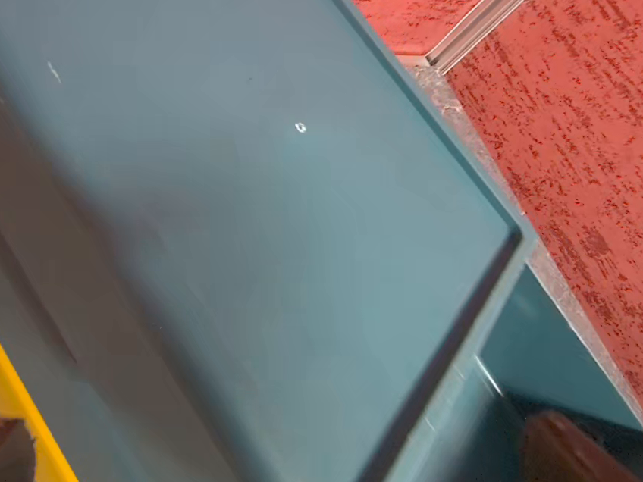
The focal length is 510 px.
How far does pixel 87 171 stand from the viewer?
139 mm

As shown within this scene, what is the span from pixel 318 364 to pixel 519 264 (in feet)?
0.40

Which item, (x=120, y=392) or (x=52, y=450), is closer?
(x=120, y=392)

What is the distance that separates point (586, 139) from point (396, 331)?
65.8 centimetres

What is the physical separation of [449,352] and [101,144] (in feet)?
0.45

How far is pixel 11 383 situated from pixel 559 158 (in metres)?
0.73

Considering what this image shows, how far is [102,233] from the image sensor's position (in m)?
0.14

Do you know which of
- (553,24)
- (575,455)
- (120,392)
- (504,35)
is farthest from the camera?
(504,35)

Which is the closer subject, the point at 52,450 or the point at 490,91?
the point at 52,450

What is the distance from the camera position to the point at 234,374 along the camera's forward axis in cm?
14.2

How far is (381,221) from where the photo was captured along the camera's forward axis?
207 millimetres

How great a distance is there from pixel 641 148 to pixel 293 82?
638 millimetres

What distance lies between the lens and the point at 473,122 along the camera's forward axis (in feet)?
2.75

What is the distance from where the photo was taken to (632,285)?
0.74m

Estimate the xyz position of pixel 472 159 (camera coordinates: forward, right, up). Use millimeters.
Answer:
(263, 75, 40)

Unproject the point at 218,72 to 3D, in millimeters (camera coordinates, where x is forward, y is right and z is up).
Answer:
(186, -40, 61)

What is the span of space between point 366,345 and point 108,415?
93 mm

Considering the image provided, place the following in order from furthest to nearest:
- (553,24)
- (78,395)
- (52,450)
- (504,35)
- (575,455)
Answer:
(504,35) > (553,24) > (52,450) > (78,395) > (575,455)

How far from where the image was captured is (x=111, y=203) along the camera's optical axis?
5.52 inches

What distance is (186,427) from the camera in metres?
0.15

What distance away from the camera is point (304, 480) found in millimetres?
143

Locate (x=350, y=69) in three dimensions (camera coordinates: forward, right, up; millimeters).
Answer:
(238, 13, 78)
